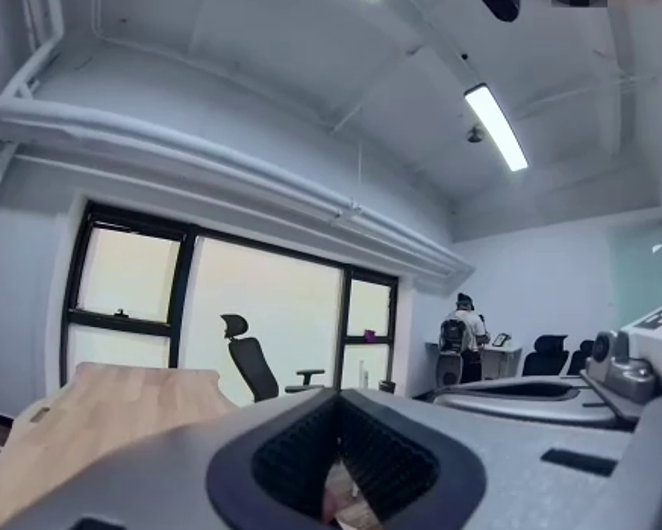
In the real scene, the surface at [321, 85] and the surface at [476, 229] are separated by 2.98m, point to point.
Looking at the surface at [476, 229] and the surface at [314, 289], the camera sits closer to the surface at [314, 289].
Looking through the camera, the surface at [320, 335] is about 2.45m away.
